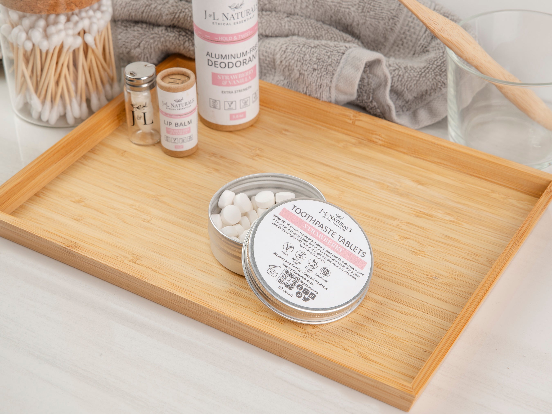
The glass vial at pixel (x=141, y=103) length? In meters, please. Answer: 0.05 meters
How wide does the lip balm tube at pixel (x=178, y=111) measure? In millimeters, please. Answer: 22 millimeters
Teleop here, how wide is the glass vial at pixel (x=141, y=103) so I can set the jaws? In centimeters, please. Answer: 2 centimeters
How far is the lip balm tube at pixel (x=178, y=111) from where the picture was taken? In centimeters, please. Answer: 51 centimeters
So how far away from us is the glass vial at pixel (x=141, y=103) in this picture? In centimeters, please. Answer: 52 centimeters
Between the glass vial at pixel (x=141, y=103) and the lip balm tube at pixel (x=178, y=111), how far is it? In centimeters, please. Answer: 3 centimeters
